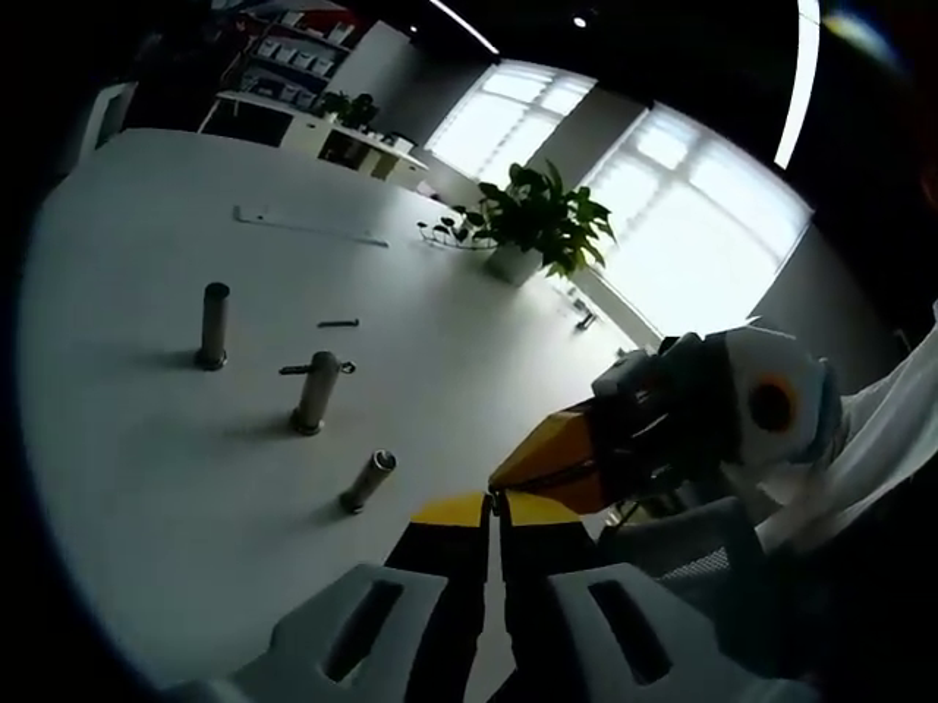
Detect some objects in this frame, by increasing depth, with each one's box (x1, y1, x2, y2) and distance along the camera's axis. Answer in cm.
1. green potted plant: [434, 161, 614, 286]; 75.9 cm
2. white cabinet: [280, 117, 331, 158]; 177.7 cm
3. green potted plant: [340, 94, 378, 129]; 244.4 cm
4. white cabinet: [384, 160, 426, 190]; 276.2 cm

